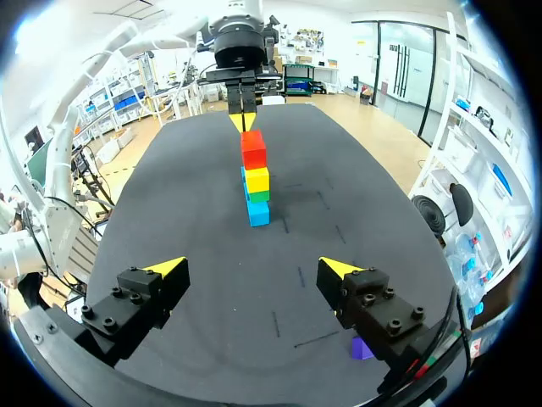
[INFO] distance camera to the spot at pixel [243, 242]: 264 mm
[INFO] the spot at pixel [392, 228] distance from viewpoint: 254 mm
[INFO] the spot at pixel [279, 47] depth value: 3051 mm
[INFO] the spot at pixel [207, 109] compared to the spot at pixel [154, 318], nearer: The spot at pixel [154, 318]
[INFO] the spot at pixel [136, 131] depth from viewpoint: 2777 mm
